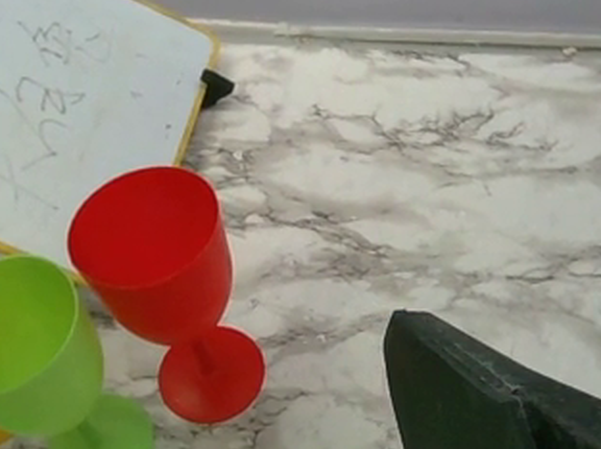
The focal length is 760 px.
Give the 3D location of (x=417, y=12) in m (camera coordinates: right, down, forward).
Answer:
(0.106, -0.195, 0.719)

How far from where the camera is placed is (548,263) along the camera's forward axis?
21.62 inches

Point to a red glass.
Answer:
(158, 252)

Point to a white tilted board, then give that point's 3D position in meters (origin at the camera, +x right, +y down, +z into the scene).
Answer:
(39, 106), at (-0.206, -0.094, 0.579)

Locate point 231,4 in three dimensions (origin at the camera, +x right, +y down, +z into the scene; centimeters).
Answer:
(-7.0, -22.0, 75.7)

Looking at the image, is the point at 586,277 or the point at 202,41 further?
the point at 202,41

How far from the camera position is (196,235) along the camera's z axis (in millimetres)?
420

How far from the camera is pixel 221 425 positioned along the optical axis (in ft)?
1.630

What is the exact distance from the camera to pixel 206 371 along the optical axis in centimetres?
51.5

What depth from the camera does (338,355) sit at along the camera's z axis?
1.707 feet

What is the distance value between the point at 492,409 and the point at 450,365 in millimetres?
15

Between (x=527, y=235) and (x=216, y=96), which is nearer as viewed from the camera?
(x=527, y=235)

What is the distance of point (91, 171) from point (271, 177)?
0.148 m

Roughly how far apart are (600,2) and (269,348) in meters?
0.411

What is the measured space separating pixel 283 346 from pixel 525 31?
0.374 metres

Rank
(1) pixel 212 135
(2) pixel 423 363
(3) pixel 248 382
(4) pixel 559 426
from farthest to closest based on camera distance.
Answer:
(1) pixel 212 135
(3) pixel 248 382
(2) pixel 423 363
(4) pixel 559 426

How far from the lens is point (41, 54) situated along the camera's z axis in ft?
1.980

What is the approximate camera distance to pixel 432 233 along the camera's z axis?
57.6 cm

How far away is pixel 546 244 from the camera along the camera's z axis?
0.560 meters
